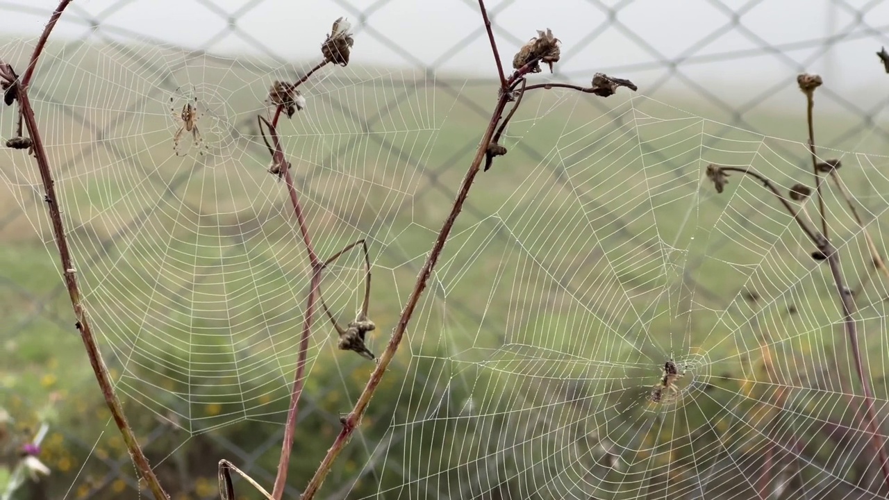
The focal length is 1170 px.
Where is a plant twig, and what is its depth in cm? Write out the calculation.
Location: (422, 274)
Opposite edges: (308, 498), (536, 57)
Size in pixels = sqrt((536 - 308)^2 + (498 - 57)^2) = 496 px
Physical size: about 16.3 cm
Depth = focal length * physical size / size in pixels = 1170 * 16.3 / 496 = 38.4 cm
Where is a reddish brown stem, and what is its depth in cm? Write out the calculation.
Location: (815, 159)
Opposite edges: (807, 92), (827, 237)
Size in pixels = sqrt((827 - 807)^2 + (237 - 92)^2) = 146 px
Physical size: about 5.9 cm
Depth = focal length * physical size / size in pixels = 1170 * 5.9 / 146 = 47.3 cm
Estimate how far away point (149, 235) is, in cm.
66.8
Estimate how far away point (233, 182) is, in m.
0.695
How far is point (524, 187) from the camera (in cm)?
70.4
